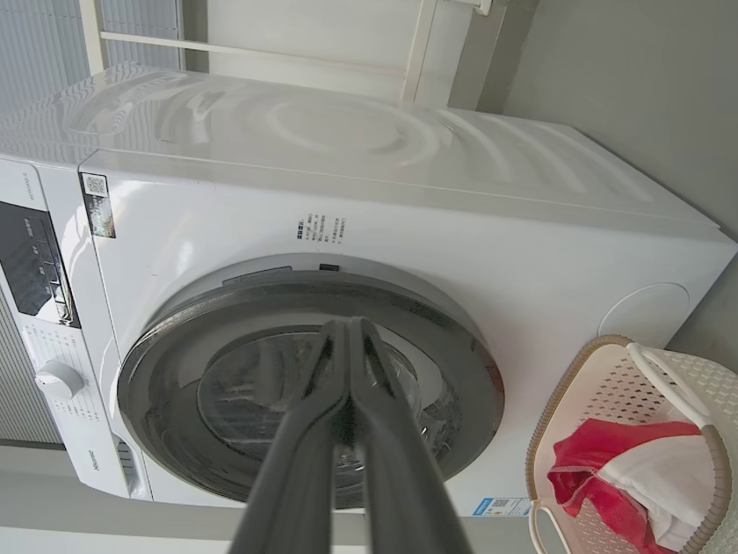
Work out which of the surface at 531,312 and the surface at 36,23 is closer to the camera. Should be the surface at 531,312.
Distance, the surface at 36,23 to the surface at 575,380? ~142.6 centimetres
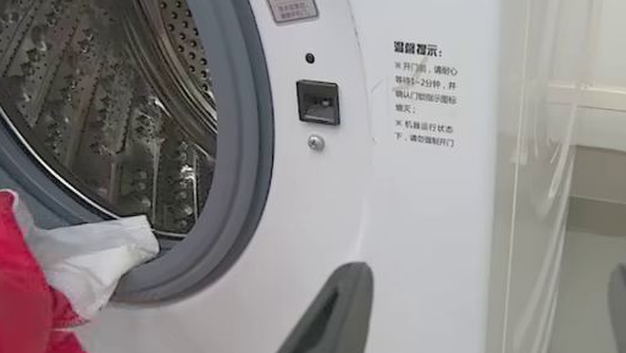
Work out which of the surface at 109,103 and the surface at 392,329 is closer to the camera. Should be the surface at 392,329.
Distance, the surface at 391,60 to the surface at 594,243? ~90.0 centimetres
